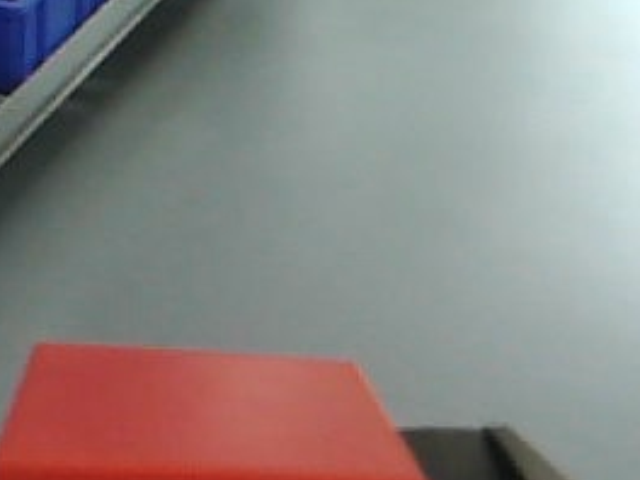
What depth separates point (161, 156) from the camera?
2.039m

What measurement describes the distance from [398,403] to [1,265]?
2.169ft

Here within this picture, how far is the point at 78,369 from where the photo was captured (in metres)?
0.103

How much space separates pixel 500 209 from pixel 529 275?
165 mm

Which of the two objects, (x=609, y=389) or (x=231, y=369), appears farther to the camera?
(x=609, y=389)

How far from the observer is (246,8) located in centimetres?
251.0

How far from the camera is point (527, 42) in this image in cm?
234.0

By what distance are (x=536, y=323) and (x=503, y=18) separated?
938 millimetres

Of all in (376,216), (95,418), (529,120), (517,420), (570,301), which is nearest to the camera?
(95,418)

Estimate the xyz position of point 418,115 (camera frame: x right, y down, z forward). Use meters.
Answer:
(0.171, -0.221, 2.136)

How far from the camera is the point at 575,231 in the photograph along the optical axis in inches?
72.70

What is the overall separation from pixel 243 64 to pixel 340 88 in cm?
21.3

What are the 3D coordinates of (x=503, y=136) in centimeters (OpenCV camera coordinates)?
(30.6, -17.6, 207.1)

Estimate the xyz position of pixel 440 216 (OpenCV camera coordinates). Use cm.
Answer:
(18.3, -3.6, 188.1)

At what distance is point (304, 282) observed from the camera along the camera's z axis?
175.5 cm

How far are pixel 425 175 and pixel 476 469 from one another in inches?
73.95

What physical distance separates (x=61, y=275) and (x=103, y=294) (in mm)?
85

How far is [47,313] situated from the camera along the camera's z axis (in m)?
1.708

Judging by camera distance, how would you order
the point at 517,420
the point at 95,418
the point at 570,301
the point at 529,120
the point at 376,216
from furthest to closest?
the point at 529,120
the point at 376,216
the point at 570,301
the point at 517,420
the point at 95,418

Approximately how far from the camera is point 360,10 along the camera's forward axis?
2481 millimetres

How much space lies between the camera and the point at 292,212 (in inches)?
74.82

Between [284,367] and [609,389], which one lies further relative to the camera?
[609,389]

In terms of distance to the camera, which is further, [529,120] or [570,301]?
[529,120]
